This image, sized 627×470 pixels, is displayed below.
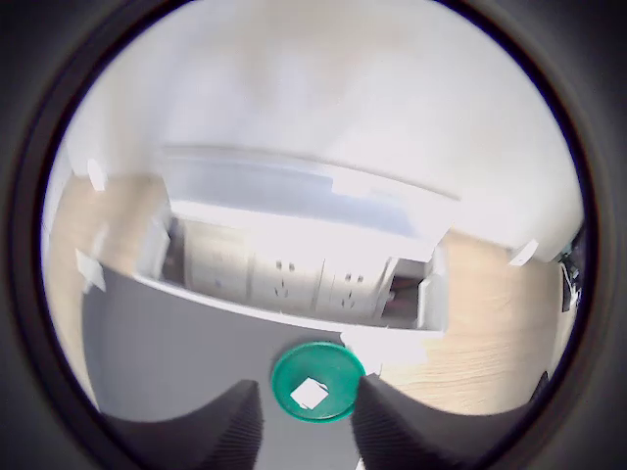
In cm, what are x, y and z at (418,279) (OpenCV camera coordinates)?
(11.4, 4.1, 29.0)

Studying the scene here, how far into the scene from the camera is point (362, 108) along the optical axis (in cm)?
17.5

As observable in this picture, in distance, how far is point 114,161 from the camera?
0.815 ft

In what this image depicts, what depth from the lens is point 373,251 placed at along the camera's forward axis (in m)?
0.291

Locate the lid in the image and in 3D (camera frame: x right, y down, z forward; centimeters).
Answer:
(338,366), at (2.0, 11.1, 22.6)

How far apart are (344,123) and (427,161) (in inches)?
3.05

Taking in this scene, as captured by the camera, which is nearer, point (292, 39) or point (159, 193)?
point (292, 39)

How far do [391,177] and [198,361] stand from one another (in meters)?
0.247

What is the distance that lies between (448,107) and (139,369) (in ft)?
1.227

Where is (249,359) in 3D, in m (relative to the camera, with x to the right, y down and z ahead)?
(-0.060, 0.105, 0.221)

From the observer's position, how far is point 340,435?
194 mm

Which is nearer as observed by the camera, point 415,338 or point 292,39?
point 292,39

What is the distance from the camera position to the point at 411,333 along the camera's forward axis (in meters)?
0.248

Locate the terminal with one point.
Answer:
[310, 394]

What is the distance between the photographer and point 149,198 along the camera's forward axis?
0.275 meters

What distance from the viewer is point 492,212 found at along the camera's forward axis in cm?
24.3

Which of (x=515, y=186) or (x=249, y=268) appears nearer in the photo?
(x=515, y=186)

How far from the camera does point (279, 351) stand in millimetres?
229

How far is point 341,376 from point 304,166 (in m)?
0.186
